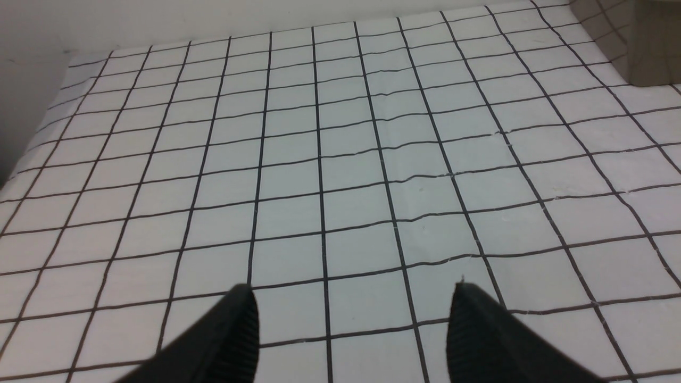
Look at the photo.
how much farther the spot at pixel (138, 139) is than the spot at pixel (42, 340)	14 cm
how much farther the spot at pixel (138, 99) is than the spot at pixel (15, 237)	12 cm
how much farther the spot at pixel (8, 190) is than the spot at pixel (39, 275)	7 cm
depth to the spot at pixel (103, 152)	41 cm
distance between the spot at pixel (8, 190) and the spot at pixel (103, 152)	8 cm
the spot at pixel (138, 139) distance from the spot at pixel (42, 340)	19 cm
